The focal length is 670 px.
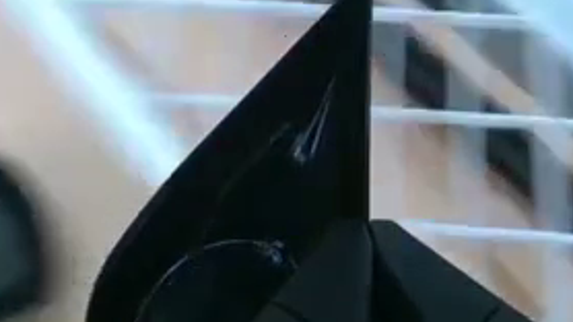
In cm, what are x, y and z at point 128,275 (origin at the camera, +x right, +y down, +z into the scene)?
(-2.7, 2.0, 11.8)

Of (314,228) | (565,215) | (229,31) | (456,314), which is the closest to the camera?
(456,314)

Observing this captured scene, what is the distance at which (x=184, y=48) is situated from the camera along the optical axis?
38.2 centimetres

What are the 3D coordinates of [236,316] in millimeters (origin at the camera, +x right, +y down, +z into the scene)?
(-9, 26, 116)

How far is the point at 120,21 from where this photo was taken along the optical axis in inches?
15.38

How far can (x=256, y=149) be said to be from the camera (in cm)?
11.7

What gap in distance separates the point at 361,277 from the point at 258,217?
0.037 m

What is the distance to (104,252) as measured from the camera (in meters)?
0.343

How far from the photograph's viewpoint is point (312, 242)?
116 millimetres

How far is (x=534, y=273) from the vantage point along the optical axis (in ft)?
1.070

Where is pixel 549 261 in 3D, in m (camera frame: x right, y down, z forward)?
(0.128, 0.049, 0.327)

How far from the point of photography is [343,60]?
116 millimetres

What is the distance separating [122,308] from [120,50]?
287mm

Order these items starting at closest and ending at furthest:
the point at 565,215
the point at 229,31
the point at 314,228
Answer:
the point at 314,228, the point at 565,215, the point at 229,31

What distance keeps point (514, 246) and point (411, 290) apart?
27.1cm

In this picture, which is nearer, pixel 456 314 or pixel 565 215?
pixel 456 314

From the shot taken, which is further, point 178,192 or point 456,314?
point 178,192

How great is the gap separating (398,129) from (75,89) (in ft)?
0.588

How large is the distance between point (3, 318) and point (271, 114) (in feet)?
0.834

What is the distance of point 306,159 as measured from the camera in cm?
11.6

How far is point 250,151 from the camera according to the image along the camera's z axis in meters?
0.117

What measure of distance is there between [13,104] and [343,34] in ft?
0.998
